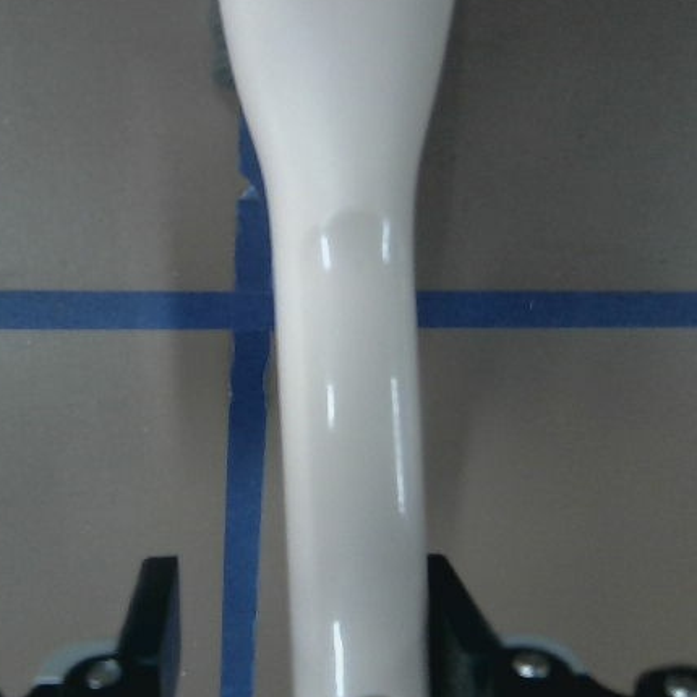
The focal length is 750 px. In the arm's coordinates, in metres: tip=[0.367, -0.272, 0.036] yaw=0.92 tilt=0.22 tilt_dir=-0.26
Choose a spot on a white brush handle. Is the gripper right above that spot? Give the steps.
White brush handle: pixel (334, 18)
Spot straight below the gripper: (295, 602)
Offset right in the image: about 0.003 m
Offset up in the image: about 0.114 m
Image right, in the arm's axes = (cos(yaw), sin(yaw)) = (cos(0.92), sin(0.92)) = (0.606, 0.796)
Image up, in the arm's axes = (-sin(yaw), cos(yaw)) = (-0.796, 0.606)
Move = offset right * image right + offset up * image up = 0.003 * (0.606, 0.796) + 0.114 * (-0.796, 0.606) = (-0.089, 0.071) m
Target = tip + move = (0.367, -0.272) + (-0.089, 0.071) = (0.278, -0.201) m
Length of the move = sqrt((-0.089)^2 + 0.071^2) = 0.114 m
Lined up (within 0.02 m)? 0.114 >= 0.02, so no
